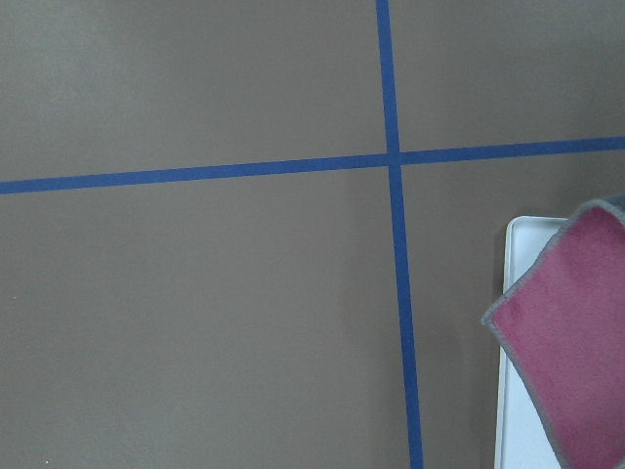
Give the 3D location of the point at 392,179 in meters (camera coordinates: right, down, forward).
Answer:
(0.062, -0.045, 0.354)

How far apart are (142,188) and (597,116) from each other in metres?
0.36

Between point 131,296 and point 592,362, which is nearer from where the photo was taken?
point 592,362

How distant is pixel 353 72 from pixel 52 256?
0.28 meters

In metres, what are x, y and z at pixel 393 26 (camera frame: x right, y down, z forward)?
(0.063, -0.166, 0.358)

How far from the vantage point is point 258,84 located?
360mm

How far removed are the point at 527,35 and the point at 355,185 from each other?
0.586ft

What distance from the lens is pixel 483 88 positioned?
0.35 m

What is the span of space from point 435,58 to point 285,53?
0.12 metres

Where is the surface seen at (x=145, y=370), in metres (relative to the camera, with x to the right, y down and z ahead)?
(-0.131, 0.104, 0.354)

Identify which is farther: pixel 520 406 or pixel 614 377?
pixel 520 406

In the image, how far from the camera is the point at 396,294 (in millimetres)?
351

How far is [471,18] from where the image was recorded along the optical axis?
1.170 feet

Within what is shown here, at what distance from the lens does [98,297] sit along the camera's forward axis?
14.07 inches

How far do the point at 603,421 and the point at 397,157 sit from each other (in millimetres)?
216

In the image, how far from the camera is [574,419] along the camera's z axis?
0.26m

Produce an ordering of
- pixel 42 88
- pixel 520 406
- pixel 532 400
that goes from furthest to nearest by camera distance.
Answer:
1. pixel 42 88
2. pixel 520 406
3. pixel 532 400

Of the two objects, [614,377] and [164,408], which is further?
[164,408]

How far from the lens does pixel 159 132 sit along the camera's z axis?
0.36m

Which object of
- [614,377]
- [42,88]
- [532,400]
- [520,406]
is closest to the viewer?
[614,377]

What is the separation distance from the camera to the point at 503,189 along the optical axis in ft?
1.15

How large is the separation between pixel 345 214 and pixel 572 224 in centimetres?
15.6

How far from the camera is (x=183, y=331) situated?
0.35 meters
